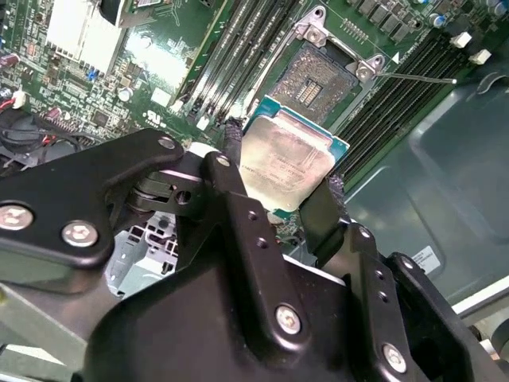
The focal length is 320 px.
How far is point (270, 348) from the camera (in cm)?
5.7
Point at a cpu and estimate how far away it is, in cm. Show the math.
Location: (291, 159)
Endpoints: (243, 136), (319, 183)
Size in the image = √((319 − 243)² + (183 − 136)²) = 89 px
Actual size ≈ 4.2 cm
Distance = focal length × actual size / size in the image = 320 × 4.2 / 89 = 15.1 cm
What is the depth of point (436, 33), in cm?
21.6
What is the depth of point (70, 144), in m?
0.291
